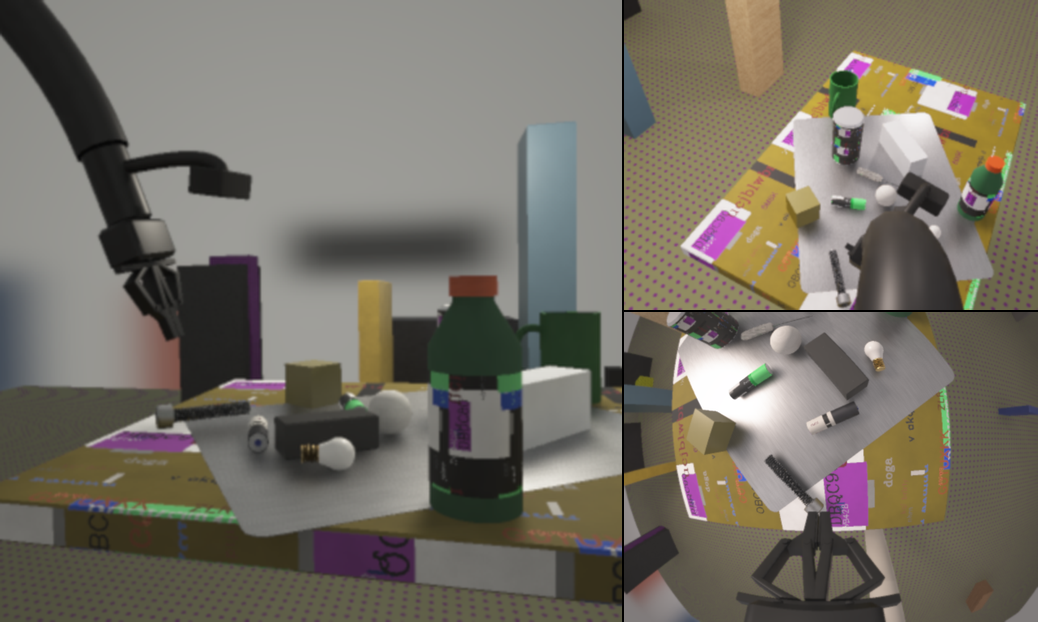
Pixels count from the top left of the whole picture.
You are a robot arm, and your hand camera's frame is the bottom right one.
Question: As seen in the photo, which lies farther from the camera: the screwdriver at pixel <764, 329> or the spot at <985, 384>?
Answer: The spot at <985, 384> sits farther back.

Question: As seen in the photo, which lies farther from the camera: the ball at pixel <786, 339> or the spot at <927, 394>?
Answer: The spot at <927, 394> sits farther back.

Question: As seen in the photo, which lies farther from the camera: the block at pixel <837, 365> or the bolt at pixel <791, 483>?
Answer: The bolt sits farther back.

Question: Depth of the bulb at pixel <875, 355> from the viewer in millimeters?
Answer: I'd estimate 176mm.

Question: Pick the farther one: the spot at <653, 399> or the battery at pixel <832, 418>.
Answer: I think the spot at <653, 399>.

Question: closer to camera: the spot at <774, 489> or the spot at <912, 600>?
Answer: The spot at <774, 489> sits closer.

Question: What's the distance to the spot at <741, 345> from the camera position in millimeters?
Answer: Roughly 210mm from the viewpoint.

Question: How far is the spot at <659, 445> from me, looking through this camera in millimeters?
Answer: Approximately 1268mm.

